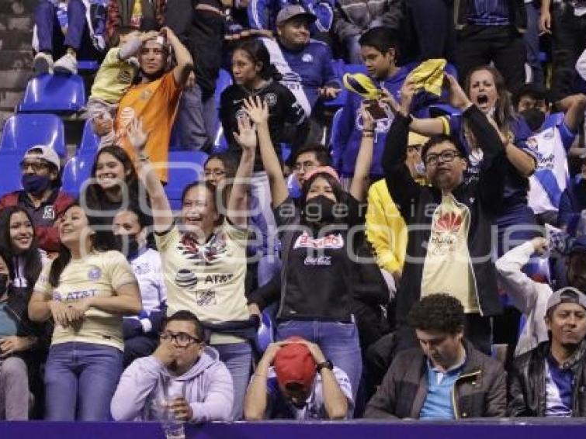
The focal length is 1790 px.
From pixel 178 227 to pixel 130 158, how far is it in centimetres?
115

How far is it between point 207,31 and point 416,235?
11.4 ft

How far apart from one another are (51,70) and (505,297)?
4.04m

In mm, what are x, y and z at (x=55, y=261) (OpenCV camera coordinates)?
(-1207, 215, 9098)

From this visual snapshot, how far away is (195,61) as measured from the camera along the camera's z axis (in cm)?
1178

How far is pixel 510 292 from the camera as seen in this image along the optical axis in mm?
9176

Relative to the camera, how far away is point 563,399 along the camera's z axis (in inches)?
325

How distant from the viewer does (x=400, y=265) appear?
937cm

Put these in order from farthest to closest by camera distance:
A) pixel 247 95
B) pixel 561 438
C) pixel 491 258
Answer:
1. pixel 247 95
2. pixel 491 258
3. pixel 561 438

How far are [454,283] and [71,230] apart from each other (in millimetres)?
1963

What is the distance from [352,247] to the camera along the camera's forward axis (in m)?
9.14

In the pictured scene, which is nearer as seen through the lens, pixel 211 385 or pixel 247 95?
pixel 211 385

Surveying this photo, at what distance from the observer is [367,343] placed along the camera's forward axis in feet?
30.4

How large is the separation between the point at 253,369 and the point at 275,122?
2313mm

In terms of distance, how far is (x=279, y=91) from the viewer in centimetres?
1079

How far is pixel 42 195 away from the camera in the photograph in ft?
34.1

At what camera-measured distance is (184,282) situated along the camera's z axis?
29.4 ft

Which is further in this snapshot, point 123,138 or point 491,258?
point 123,138

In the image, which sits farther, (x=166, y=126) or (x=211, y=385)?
(x=166, y=126)

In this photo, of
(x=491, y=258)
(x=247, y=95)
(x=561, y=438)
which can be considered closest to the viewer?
(x=561, y=438)

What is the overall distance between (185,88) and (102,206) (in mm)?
1740

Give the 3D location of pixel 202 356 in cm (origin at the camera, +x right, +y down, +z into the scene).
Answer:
(-42, 65, 843)

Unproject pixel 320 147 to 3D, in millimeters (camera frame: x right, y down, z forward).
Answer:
(156, -400, 9960)
